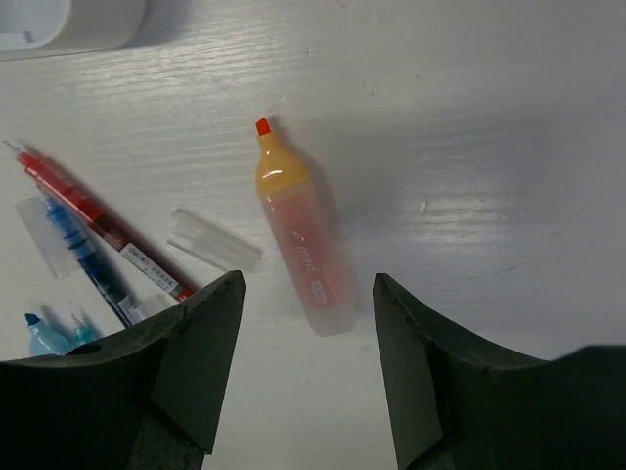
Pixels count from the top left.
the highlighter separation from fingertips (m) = 0.028
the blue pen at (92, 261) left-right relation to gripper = left
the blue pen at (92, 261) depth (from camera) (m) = 0.184
